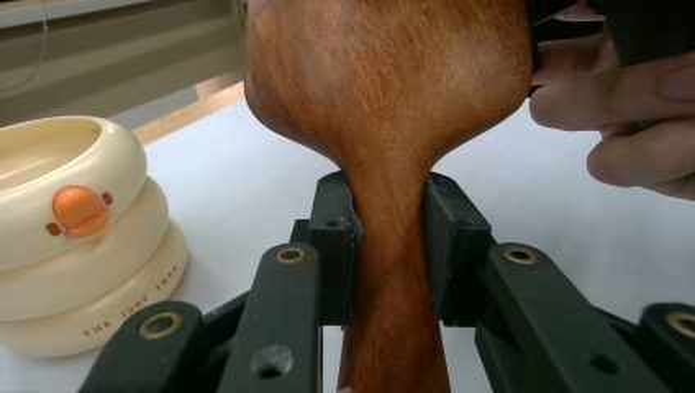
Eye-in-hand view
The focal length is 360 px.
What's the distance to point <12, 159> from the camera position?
I'd say 191 millimeters.

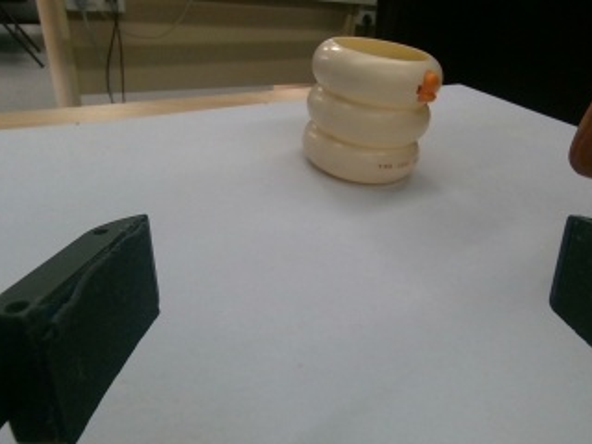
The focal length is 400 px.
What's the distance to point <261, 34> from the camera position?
I'd say 1621 millimeters.

